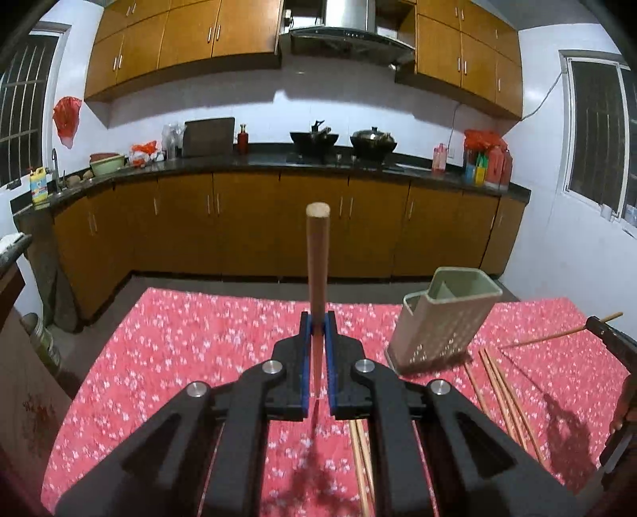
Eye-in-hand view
estimated depth of the table located at (198, 338) (metres) ... 0.34
pixel (270, 95) or pixel (124, 220) nearer camera ... pixel (124, 220)
distant one of pixel (145, 361), pixel (147, 147) ... pixel (147, 147)
camera depth of pixel (237, 180) (metres) ... 1.25
pixel (285, 250) distance from viewpoint (metres) ... 1.48
